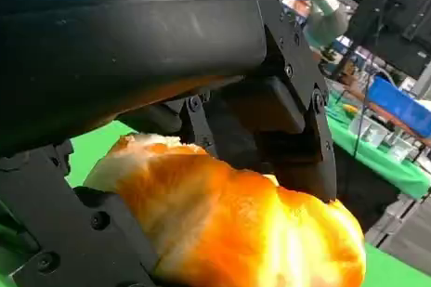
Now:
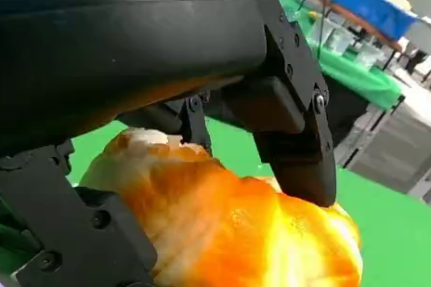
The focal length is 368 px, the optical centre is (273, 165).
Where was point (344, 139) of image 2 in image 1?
[375, 224]
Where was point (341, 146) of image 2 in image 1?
[372, 229]
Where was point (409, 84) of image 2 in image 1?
out of view
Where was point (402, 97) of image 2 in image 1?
out of view
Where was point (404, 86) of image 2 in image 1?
out of view
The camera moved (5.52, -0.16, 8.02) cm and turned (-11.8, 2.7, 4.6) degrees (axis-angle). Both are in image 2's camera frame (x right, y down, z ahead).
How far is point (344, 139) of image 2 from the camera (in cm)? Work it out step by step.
In image 1: (375, 224)
Lens distortion: small
With the camera's turn undone = (375, 224) rotated by (11.8, -2.7, -4.6) degrees = (357, 140)
Disparity in x = 357 − 344 = 13 px
Pixels from centre = 357 − 273 = 84 px
Depth = (focal length × move right − pixels from centre × move ahead) / disparity = (368 × 5.52 − 84 × 8.02) / 13 = (2031.36 − 673.68) / 13 = 1357.68 / 13 = 104.4 cm
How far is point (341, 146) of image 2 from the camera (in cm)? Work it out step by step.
In image 1: (372, 229)
Lens distortion: small
With the camera's turn undone = (372, 229) rotated by (11.8, -2.7, -4.6) degrees = (354, 145)
Disparity in x = 354 − 341 = 13 px
Pixels from centre = 354 − 273 = 81 px
Depth = (focal length × move right − pixels from centre × move ahead) / disparity = (368 × 5.52 − 81 × 8.02) / 13 = (2031.36 − 649.62) / 13 = 1381.74 / 13 = 106.3 cm
